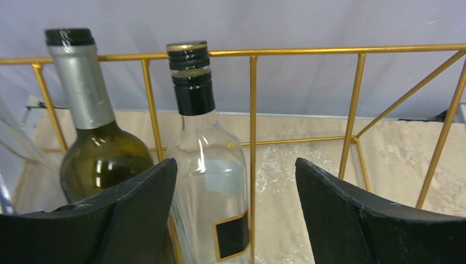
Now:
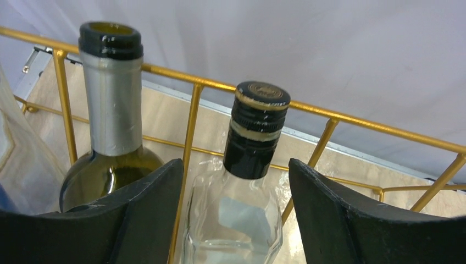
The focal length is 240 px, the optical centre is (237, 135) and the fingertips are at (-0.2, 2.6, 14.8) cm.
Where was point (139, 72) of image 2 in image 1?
[97, 59]
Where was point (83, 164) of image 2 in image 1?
[72, 147]
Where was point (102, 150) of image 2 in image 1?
[83, 126]
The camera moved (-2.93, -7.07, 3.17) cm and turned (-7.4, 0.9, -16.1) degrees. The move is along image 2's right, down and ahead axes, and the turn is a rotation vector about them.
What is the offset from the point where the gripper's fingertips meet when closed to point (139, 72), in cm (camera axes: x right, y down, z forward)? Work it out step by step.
Same point in image 1: (97, 59)
Lens distortion: small
With the camera's turn undone = (97, 59) rotated by (7.4, -0.9, 16.1) degrees = (116, -17)
Parallax in y = -17 - 72 = -89 px
Pixels from centre = -17 - 135 = -152 px
Depth = (focal length * move down - pixels from centre * move ahead) / parallax = (240 * (-7.07) - (-152) * 3.17) / (-89) = (-1696.8 - (-481.84)) / (-89) = -1214.96 / (-89) = 13.7 cm
Right of the camera = (x - centre x) * depth / focal length = (139 - 237) * 13.7 / 240 = -5.6 cm
Down from the camera = (y - centre y) * depth / focal length = (72 - 135) * 13.7 / 240 = -3.6 cm
Offset = (right, down, depth) - fingertips = (-5.6, -3.6, 13.7) - (-0.2, 2.6, 14.8) = (-5.4, -6.2, -1.1) cm
Between the fingers? no
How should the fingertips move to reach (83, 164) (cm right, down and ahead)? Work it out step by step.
Same point in image 1: (72, 147)
Lens distortion: small
With the camera's turn undone = (72, 147) rotated by (7.4, -0.9, 16.1) degrees = (72, 68)
Parallax in y = 68 - 164 = -96 px
Pixels from centre = 68 - 135 = -67 px
Depth = (focal length * move down - pixels from centre * move ahead) / parallax = (240 * (-7.07) - (-67) * 3.17) / (-96) = (-1696.8 - (-212.39)) / (-96) = -1484.41 / (-96) = 15.5 cm
Right of the camera: about -10.1 cm
Down from the camera: about 1.9 cm
Offset = (right, down, depth) - fingertips = (-10.1, 1.9, 15.5) - (-0.2, 2.6, 14.8) = (-9.9, -0.7, 0.7) cm
Between the fingers? no
